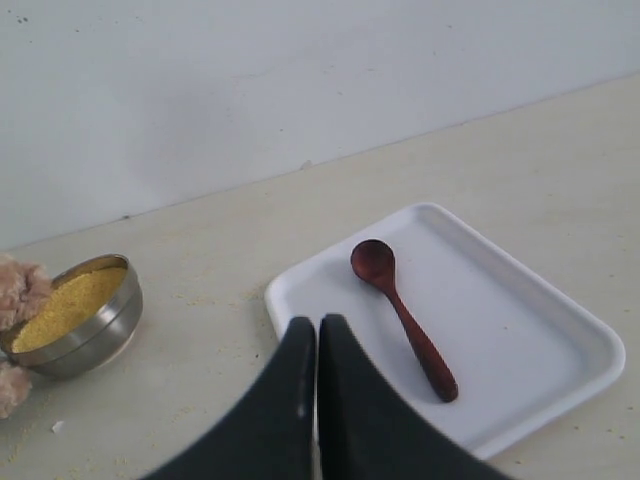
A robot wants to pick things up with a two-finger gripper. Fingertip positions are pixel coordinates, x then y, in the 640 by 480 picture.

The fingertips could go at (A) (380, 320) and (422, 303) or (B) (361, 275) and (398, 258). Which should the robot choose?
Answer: A

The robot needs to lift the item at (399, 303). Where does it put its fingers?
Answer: [[384, 323], [419, 304]]

